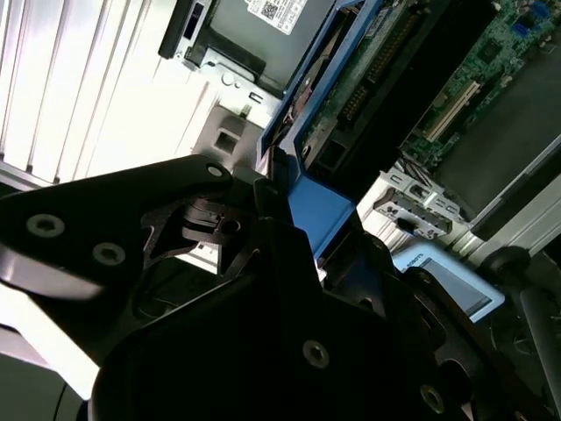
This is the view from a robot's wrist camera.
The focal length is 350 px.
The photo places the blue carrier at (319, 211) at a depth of 130 millimeters.
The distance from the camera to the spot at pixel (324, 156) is 129 millimeters.
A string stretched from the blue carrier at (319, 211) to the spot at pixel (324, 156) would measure 21 millimeters.
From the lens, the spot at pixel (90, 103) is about 461 millimeters away.
